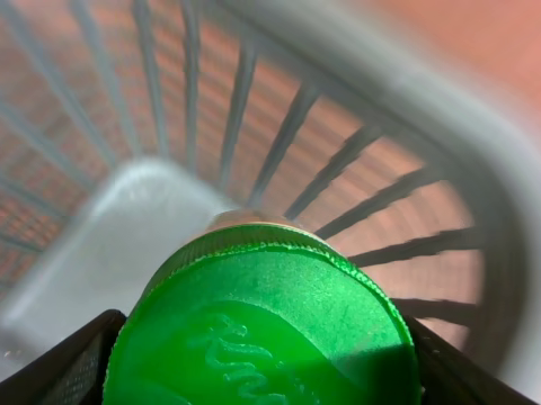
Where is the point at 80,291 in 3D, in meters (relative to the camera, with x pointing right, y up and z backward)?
(-0.180, -0.085, -0.339)

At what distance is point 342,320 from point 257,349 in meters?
0.019

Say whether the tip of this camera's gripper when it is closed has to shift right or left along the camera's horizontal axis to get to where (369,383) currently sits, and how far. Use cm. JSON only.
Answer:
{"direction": "right", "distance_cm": 2.4}

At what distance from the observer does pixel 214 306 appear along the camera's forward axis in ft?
0.239

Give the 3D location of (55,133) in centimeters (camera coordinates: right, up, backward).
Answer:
(-15.3, 5.0, -25.6)

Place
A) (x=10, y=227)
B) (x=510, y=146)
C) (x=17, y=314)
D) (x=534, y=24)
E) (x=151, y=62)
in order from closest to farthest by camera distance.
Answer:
(x=510, y=146) < (x=151, y=62) < (x=10, y=227) < (x=17, y=314) < (x=534, y=24)

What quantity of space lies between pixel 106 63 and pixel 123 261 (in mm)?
191

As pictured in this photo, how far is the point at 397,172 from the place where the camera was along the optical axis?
18.8 cm

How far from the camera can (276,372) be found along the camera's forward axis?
0.074 metres

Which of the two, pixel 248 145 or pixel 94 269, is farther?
pixel 94 269

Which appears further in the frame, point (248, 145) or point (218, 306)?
point (248, 145)

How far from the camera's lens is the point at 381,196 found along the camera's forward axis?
0.212 m

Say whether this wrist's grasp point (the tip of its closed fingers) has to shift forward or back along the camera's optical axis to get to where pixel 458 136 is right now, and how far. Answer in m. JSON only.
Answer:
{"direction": "forward", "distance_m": 0.056}

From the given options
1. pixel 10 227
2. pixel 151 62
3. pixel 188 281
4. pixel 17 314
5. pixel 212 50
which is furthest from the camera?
pixel 17 314

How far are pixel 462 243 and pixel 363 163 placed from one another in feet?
0.207

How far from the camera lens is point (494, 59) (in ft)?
1.374

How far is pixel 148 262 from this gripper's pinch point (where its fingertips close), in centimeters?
28.7

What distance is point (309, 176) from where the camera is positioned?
245 mm

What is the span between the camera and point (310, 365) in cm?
7.5

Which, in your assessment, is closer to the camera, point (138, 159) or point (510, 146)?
point (510, 146)

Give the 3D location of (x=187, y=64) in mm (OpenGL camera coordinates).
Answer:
(-51, 85, -223)

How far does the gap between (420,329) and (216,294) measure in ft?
0.158

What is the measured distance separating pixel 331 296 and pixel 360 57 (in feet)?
0.376

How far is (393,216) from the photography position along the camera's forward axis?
8.44 inches

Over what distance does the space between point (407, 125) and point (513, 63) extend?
348mm

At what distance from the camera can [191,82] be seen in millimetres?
237

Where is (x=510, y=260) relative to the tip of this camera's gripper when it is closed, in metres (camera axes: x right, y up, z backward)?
(0.100, 0.011, -0.054)
